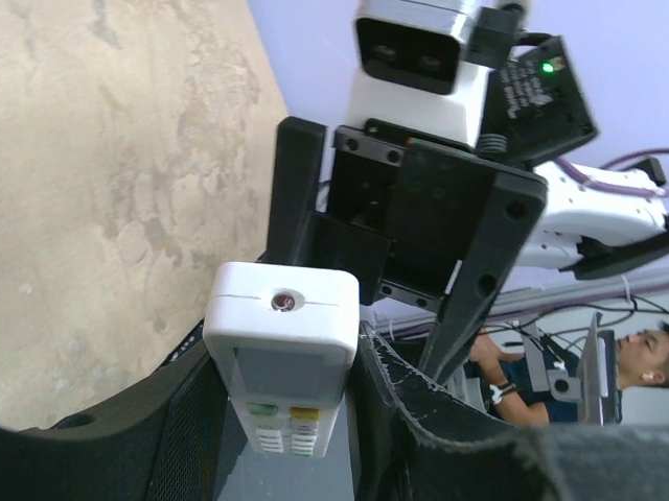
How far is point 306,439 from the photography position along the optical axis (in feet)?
0.538

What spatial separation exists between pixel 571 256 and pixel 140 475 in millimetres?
490

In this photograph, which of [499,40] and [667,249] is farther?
[667,249]

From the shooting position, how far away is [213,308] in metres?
0.100

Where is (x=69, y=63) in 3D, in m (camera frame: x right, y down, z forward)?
(-0.191, -0.135, 0.315)

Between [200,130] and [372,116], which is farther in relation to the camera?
[200,130]

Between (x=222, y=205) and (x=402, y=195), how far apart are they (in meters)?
0.300

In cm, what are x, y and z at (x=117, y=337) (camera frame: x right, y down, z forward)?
(-14.8, 6.0, 30.0)

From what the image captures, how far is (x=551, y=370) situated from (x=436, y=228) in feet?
2.483

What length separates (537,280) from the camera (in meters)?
0.781

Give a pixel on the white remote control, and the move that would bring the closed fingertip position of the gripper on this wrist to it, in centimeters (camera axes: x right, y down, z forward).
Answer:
(283, 334), offset (0.2, -0.7, -5.1)

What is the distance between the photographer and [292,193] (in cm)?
20.1

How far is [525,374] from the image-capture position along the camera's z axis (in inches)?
33.59

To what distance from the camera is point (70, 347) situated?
0.871 feet

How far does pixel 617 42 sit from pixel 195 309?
2.090 feet

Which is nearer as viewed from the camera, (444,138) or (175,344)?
(444,138)

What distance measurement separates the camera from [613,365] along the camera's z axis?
2.044 ft

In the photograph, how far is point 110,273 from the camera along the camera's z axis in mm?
307
